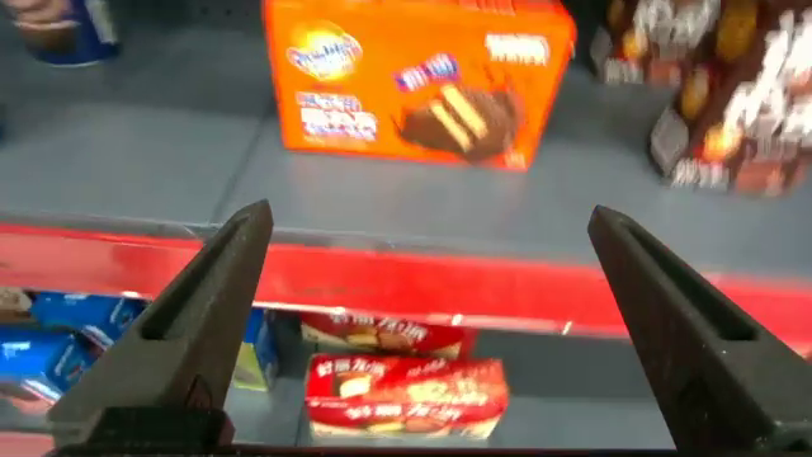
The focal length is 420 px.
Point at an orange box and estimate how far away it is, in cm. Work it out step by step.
Position in the image: (419, 80)
Opposite edges: (275, 85), (558, 85)
Span in pixels = 558 − 275 = 283 px
True span ≈ 18.6 cm
Depth = focal length × true span / span in pixels = 420 × 18.6 / 283 = 27.6 cm
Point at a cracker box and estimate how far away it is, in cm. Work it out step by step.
Position in the image: (385, 397)
Opposite edges: (306, 395), (507, 398)
Span in pixels = √((507 − 306)² + (398 − 395)²) = 201 px
True span ≈ 24.1 cm
Depth = focal length × true span / span in pixels = 420 × 24.1 / 201 = 50.4 cm
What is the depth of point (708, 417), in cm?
7.4
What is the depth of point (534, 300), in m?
0.25
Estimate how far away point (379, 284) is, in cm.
24.9
